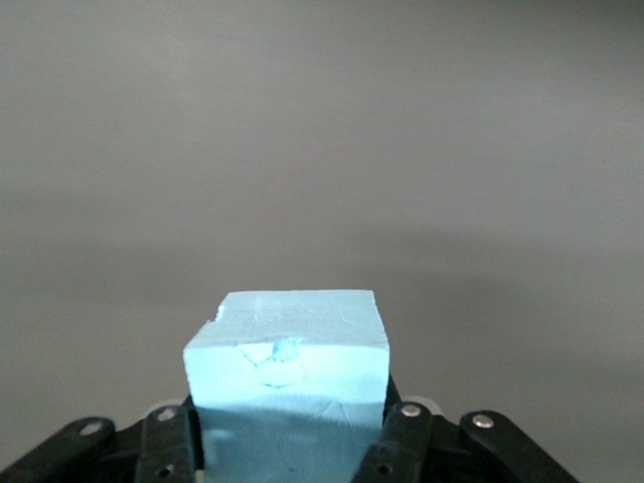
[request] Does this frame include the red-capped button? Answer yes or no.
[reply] No.
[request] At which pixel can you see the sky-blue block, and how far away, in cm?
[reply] column 288, row 342, 11.9 cm
